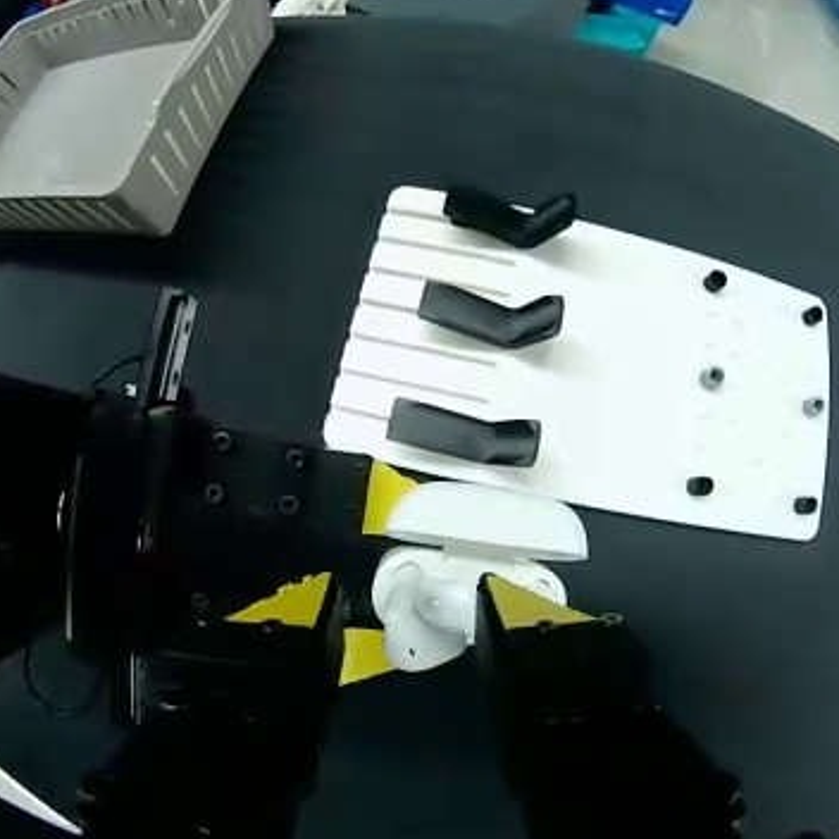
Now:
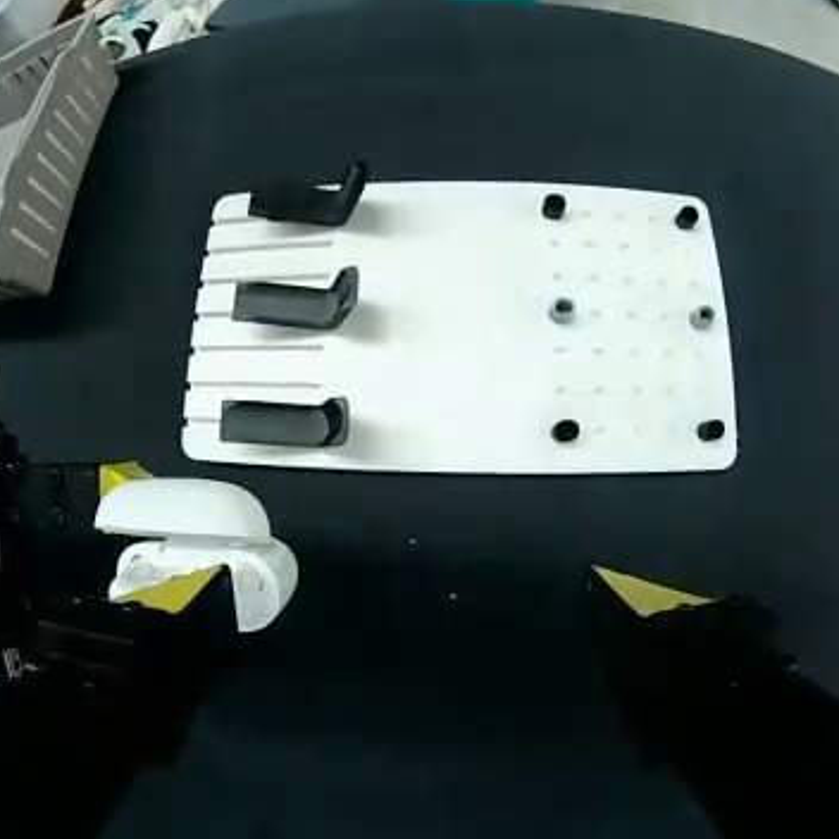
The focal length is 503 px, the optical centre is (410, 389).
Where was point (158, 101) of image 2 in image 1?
[313, 68]
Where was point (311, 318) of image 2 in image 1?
[493, 333]
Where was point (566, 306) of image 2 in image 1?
[718, 375]
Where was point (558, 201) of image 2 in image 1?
[720, 277]
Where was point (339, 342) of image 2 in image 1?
[514, 362]
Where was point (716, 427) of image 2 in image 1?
[810, 504]
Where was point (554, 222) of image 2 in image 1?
[712, 296]
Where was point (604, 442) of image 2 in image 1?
[727, 501]
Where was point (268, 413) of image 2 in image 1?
[442, 420]
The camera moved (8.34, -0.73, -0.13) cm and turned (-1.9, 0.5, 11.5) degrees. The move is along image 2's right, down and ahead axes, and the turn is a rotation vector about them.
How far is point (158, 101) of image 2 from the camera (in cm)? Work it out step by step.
Match in image 1: (313, 68)
Lens distortion: too large to triangulate
Depth: about 32.1 cm
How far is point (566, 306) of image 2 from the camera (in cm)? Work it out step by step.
Match in image 1: (718, 375)
Lens distortion: too large to triangulate
Depth: about 23.9 cm
